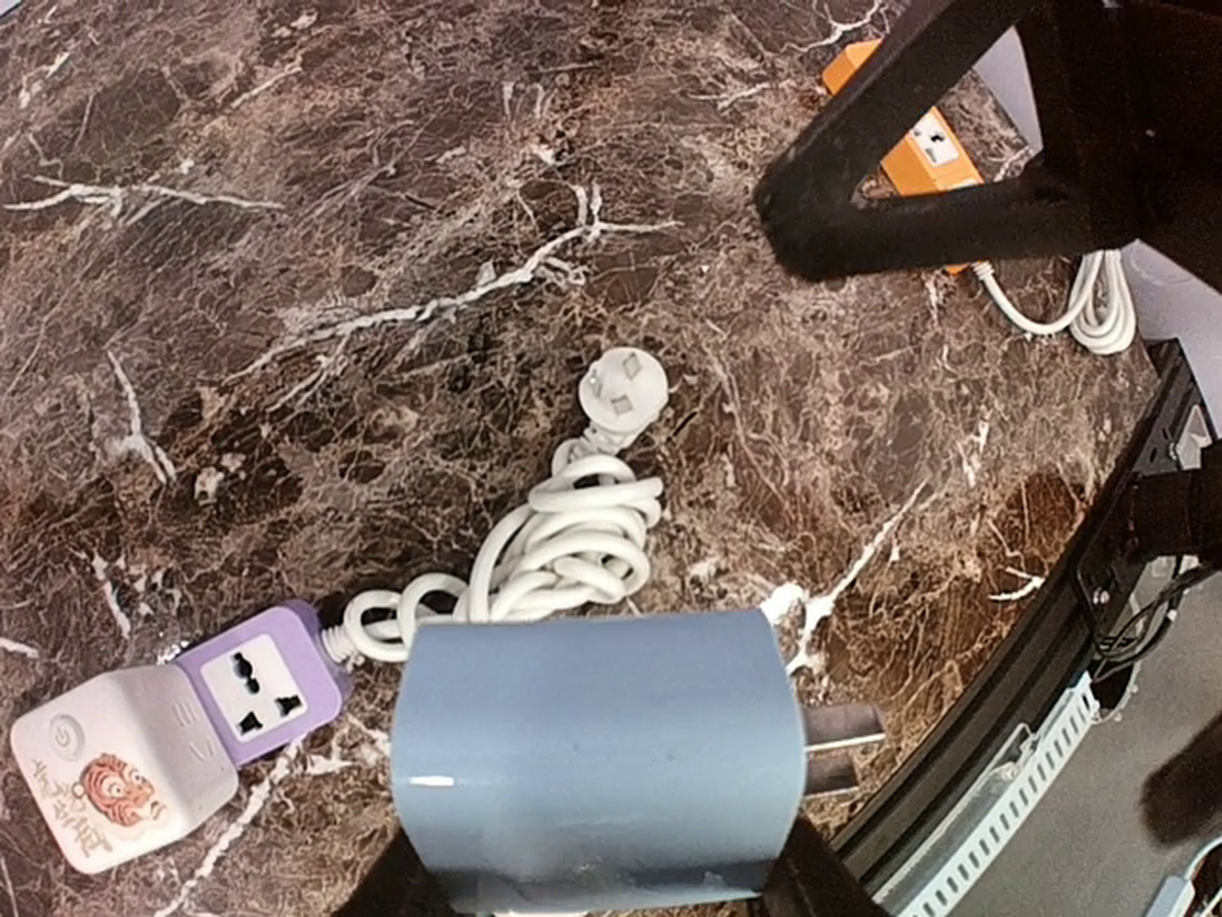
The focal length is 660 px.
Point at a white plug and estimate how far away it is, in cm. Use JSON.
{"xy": [625, 390], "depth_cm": 25.4}
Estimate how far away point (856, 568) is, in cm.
31.8
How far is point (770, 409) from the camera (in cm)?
31.7
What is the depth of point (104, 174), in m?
0.248
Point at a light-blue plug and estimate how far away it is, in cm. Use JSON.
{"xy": [592, 755], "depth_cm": 6.0}
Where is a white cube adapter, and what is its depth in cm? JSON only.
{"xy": [115, 789], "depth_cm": 14.6}
